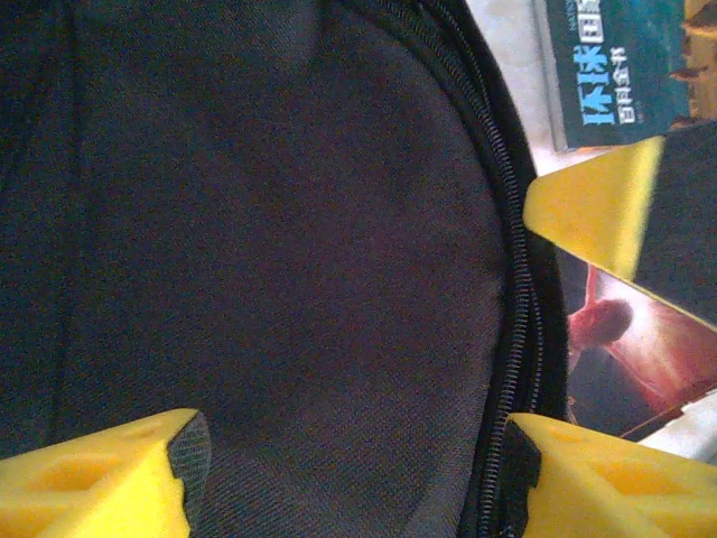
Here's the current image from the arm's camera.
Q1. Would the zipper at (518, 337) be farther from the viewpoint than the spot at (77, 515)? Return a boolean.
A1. True

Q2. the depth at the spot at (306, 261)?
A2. Estimated at 0.166 metres.

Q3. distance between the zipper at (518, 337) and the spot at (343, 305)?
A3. Best guess: 0.063 metres.

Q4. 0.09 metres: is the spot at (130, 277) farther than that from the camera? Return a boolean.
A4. True

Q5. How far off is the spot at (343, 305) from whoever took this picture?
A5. 0.164 metres from the camera.

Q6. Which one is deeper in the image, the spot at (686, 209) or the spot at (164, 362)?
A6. The spot at (164, 362), I'd say.

